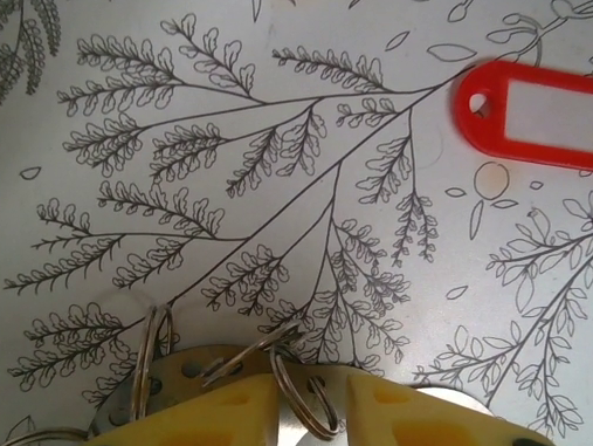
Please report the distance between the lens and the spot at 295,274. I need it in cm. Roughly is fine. About 10 cm
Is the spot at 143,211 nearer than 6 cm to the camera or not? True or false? False
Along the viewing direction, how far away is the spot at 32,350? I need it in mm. About 98 mm
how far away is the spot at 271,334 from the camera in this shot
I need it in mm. About 104 mm
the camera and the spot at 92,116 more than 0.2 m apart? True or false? False
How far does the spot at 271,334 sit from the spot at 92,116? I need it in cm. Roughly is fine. About 6 cm
